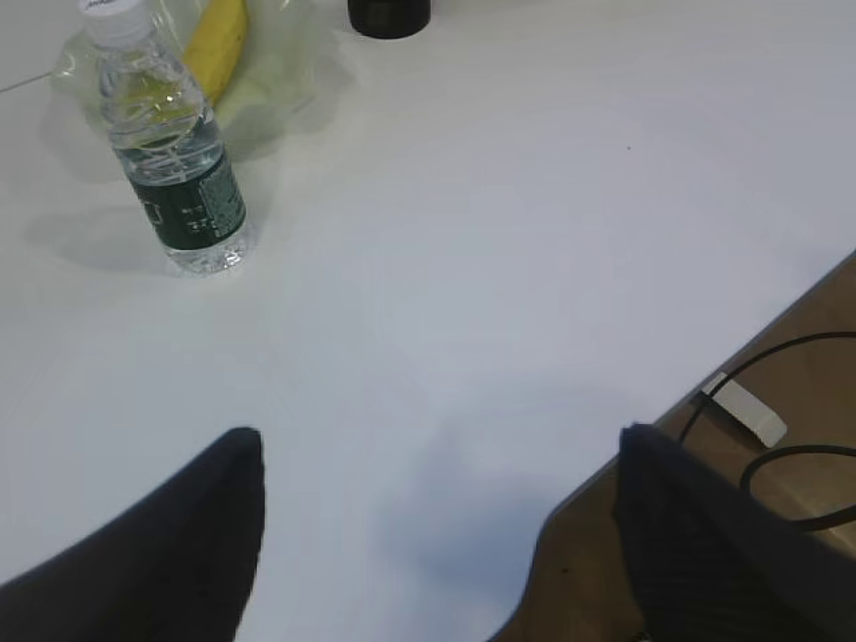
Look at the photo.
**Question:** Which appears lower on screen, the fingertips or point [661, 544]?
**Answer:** Point [661, 544]

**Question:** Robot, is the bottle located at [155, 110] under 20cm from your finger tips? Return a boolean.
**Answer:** False

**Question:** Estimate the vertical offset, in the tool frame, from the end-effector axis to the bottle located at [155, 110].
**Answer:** Up 4.0cm

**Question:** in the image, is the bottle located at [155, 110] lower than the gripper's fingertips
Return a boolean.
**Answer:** False

